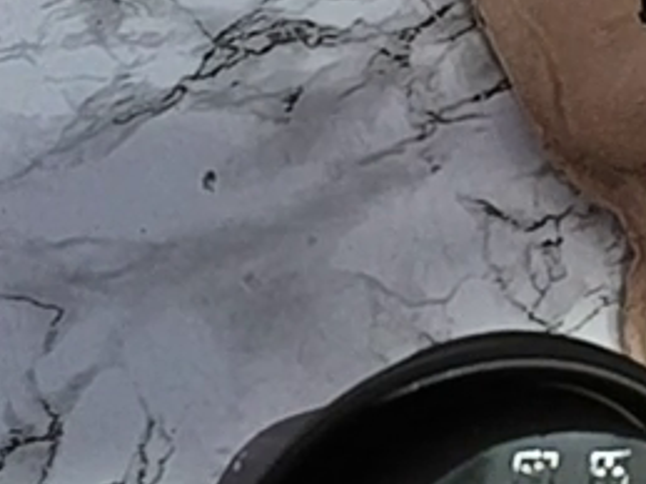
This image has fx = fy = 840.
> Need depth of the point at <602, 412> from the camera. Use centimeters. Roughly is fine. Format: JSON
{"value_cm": 11}
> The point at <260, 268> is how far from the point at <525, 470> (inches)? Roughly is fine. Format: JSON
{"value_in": 5}
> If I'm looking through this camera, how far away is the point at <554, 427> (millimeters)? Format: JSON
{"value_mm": 97}
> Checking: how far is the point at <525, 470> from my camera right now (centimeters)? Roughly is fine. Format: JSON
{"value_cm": 9}
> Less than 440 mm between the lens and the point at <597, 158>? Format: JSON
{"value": true}
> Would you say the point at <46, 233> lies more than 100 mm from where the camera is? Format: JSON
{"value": true}
